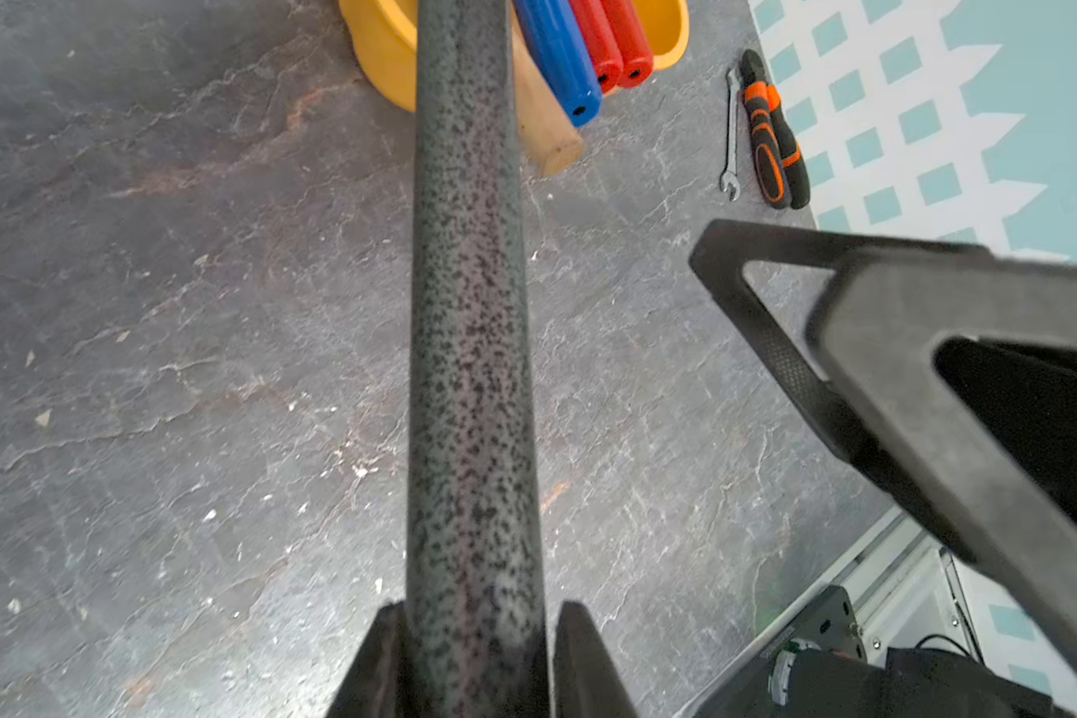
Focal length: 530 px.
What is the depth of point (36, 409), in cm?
22.1
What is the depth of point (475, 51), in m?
0.115
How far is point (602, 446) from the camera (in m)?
0.366
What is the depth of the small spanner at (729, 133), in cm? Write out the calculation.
Real size ≈ 13.5 cm
Opposite edges: (729, 67), (729, 200)
Apparent size = 200 - 67 = 133 px
Distance from the camera = focal length * real size / apparent size = 530 * 13.5 / 133 = 53.8 cm
